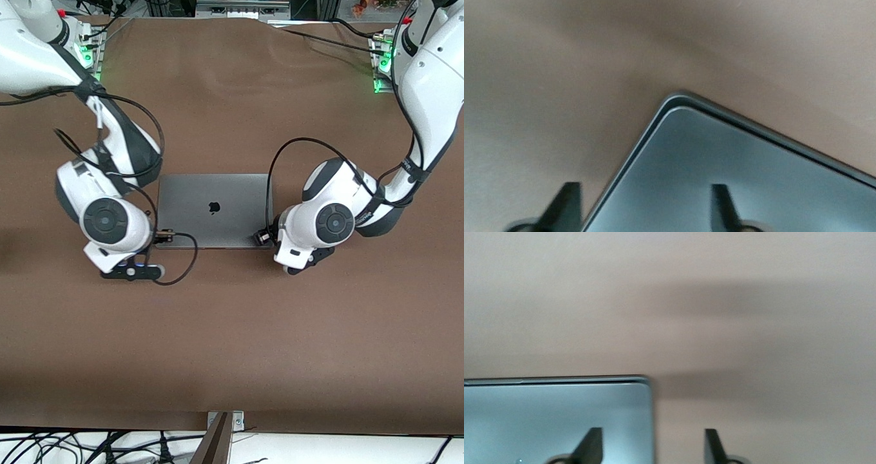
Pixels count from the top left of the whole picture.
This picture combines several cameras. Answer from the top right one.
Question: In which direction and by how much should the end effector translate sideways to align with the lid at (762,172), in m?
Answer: Right 0.066 m

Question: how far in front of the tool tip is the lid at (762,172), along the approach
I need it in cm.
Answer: Approx. 3.5 cm

